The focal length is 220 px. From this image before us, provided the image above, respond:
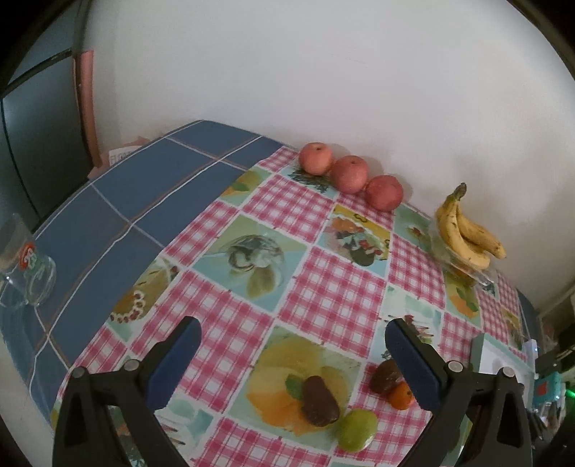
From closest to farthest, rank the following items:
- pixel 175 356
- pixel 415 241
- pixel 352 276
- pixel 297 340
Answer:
pixel 175 356 < pixel 297 340 < pixel 352 276 < pixel 415 241

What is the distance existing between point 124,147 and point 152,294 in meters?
0.644

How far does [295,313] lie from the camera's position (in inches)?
9.56

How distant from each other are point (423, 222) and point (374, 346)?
1.077ft

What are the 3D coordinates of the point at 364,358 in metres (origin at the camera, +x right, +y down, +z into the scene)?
(0.091, 0.145, 0.219)

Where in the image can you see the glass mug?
[26,268]

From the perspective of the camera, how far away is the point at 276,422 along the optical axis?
157mm

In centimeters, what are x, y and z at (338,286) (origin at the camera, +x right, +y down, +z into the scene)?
(6.7, 6.9, 27.9)

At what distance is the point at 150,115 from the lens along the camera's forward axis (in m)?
0.618

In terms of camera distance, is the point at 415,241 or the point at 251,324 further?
the point at 415,241

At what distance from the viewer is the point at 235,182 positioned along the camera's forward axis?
1.223 ft

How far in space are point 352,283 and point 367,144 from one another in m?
0.317

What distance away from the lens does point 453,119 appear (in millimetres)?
311

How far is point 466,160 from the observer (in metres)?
0.340

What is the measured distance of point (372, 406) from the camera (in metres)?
0.178

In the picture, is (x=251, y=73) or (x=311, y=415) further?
(x=251, y=73)

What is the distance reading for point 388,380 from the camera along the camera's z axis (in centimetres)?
18.3

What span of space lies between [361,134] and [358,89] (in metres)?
0.104
